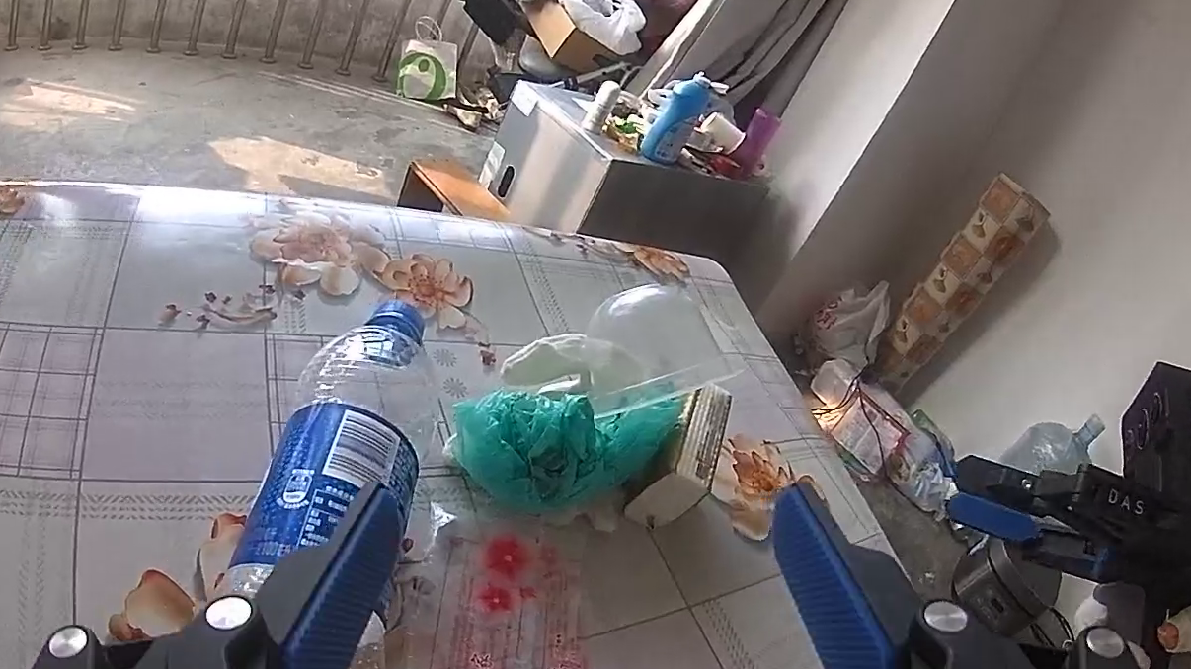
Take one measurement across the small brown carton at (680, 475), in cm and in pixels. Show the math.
Physical size ~ 9.0 cm
Opposite edges: (651, 527), (728, 392)
Size in pixels = sqrt((728 - 651)**2 + (527 - 392)**2) = 155 px
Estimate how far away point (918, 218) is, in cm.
159.1
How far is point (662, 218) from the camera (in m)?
1.25
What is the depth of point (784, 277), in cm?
151.3
